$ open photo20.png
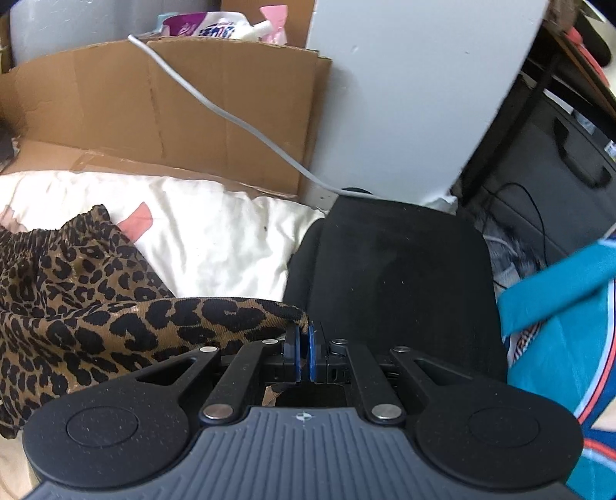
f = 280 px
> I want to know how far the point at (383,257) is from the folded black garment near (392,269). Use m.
0.016
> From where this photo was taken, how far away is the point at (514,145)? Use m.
0.394
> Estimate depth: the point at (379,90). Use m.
0.269
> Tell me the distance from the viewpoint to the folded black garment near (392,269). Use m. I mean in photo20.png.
0.292
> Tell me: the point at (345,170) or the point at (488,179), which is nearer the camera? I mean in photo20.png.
point at (345,170)
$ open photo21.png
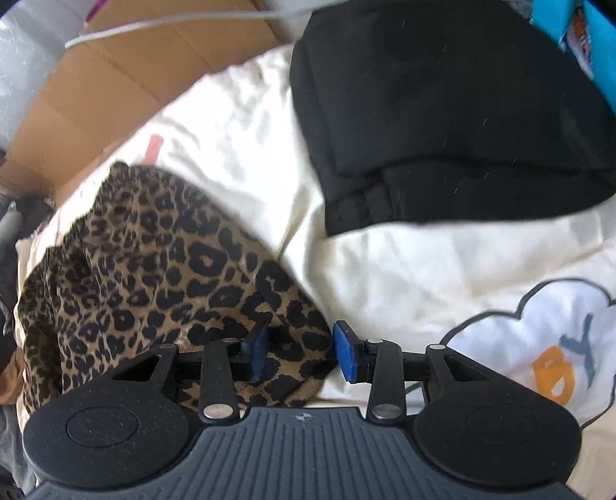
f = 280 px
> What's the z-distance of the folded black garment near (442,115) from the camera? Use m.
0.141
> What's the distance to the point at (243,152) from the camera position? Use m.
0.236
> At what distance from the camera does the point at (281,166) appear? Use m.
0.205
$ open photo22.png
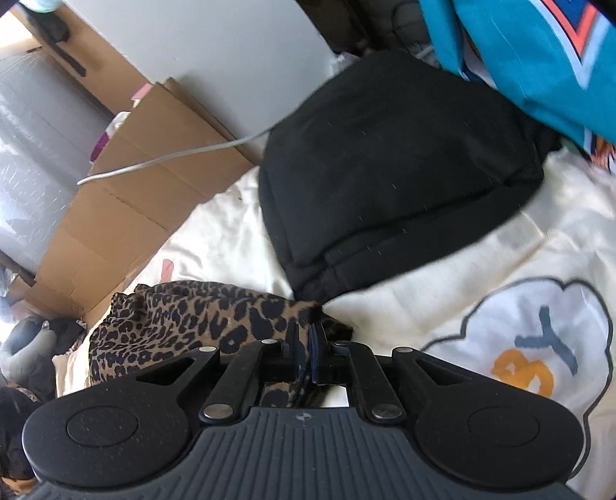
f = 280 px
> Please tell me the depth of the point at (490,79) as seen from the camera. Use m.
0.192
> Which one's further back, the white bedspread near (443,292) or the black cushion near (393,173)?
black cushion
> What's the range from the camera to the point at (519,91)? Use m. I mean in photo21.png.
0.123
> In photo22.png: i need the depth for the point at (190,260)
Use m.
0.378
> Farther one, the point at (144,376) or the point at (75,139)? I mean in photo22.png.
point at (75,139)
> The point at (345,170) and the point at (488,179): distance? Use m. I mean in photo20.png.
0.322
